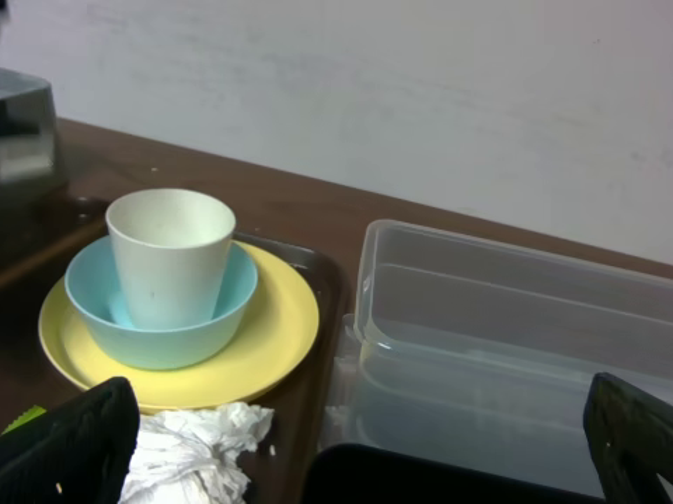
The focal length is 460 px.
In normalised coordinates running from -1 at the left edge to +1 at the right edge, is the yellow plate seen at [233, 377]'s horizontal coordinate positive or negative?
negative
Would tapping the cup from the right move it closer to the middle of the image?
no
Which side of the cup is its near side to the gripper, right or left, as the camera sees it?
right
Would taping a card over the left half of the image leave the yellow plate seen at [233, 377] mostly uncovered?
no
